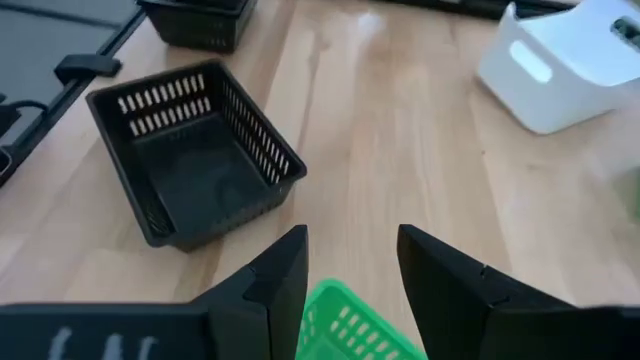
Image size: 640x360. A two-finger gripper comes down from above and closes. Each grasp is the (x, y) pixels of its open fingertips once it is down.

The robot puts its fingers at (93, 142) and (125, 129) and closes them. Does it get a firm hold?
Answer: No

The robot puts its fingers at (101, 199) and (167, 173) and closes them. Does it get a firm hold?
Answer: Yes

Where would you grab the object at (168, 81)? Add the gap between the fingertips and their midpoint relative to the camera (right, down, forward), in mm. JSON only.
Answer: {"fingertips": [[100, 177], [154, 160]], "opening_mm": 39, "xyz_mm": [-152, -10, 252]}

